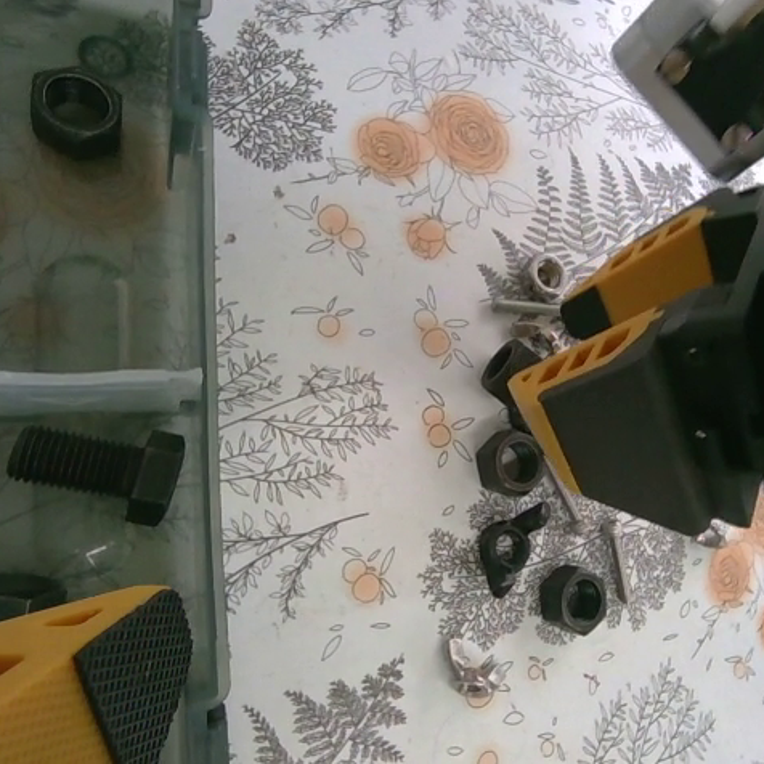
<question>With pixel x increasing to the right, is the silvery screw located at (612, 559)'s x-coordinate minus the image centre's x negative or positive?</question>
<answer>Positive.</answer>
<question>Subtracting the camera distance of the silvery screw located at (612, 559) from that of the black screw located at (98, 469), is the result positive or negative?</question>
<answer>Negative.</answer>
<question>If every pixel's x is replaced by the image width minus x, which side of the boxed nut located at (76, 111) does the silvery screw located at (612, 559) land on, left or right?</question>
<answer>Left.</answer>
